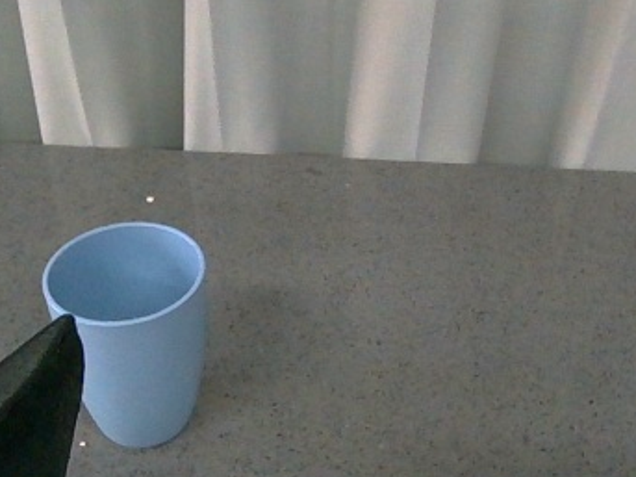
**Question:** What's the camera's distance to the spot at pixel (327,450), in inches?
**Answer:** 16.5 in from the camera.

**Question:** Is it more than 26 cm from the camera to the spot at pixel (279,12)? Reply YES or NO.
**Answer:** YES

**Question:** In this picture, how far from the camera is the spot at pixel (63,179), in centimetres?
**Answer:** Its depth is about 64.2 cm.

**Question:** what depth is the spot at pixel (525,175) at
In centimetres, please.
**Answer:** The depth is 67.5 cm.

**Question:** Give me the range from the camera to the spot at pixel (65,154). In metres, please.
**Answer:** Looks like 0.679 m.

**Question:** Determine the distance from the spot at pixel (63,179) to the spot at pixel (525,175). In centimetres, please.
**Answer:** Around 41.3 cm.

